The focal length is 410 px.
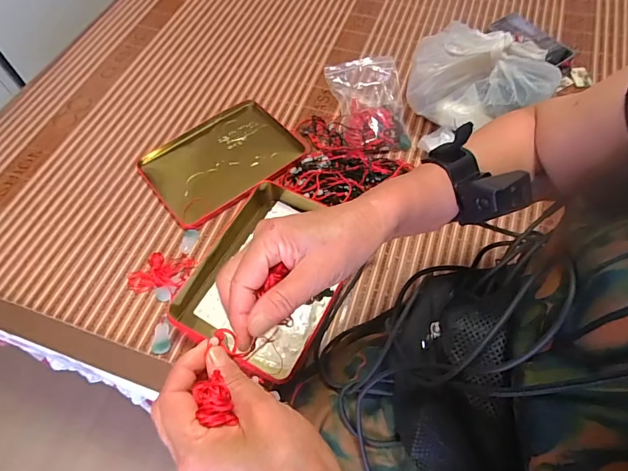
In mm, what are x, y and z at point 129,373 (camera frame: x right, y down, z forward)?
(-239, 180, 532)

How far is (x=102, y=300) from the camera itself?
57.6cm

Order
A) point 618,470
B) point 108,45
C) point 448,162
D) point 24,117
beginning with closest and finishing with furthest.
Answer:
point 618,470 < point 448,162 < point 24,117 < point 108,45

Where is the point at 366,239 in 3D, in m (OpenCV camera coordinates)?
(0.037, 0.003, 0.290)

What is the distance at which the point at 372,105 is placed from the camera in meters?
0.725

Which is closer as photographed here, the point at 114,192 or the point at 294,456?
the point at 294,456

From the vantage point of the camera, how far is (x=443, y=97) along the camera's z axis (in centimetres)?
65.1

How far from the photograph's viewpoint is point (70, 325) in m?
0.558

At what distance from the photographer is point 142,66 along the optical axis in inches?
32.64

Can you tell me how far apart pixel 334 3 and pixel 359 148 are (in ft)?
1.374

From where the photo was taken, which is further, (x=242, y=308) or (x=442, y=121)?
(x=442, y=121)

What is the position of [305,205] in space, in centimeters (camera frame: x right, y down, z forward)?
(-1.4, -4.5, 62.6)

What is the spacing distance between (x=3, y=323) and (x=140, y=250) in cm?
19.9

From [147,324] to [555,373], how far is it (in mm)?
480

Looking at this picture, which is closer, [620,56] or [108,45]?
[620,56]

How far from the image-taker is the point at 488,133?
38.3cm

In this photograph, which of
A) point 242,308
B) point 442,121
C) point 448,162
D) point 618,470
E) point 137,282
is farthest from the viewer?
point 442,121

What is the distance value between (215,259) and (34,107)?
48.1 centimetres

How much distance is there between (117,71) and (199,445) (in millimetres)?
821

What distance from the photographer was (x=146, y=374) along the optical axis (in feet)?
1.728

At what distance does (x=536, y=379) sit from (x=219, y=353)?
0.212 m

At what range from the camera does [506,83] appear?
605mm

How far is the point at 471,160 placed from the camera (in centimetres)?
35.2
